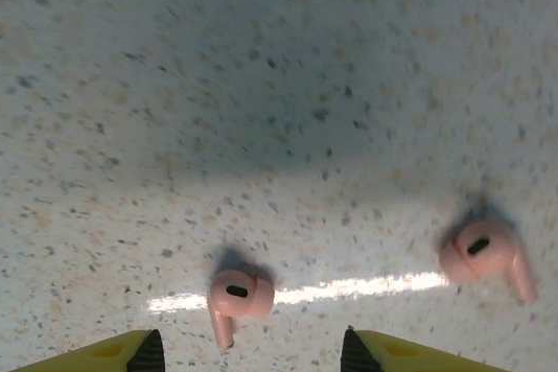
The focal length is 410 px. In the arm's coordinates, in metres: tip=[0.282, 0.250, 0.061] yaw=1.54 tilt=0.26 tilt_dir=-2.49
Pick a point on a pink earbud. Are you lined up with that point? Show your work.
Pink earbud: pixel (239, 298)
Going straight down, the gripper lands at: (275, 265)
Error right in the picture ≈ -0.010 m
Error up in the picture ≈ -0.006 m
Picture right, in the arm's axes = (cos(yaw), sin(yaw)) = (cos(1.54), sin(1.54)) = (0.031, 1.000)
Picture up, in the arm's axes = (-sin(yaw), cos(yaw)) = (-1.000, 0.031)
Move = error right × picture right + error up × picture up = -0.010 × (0.031, 1.000) + (-0.006) × (-1.000, 0.031) = (0.006, -0.010) m
New position = tip + move = (0.282, 0.250) + (0.006, -0.010) = (0.288, 0.240) m
Length of the move = √(0.006² + (-0.010)²) = 0.012 m
Lined up (within 0.02 m)? 0.012 < 0.02, so yes
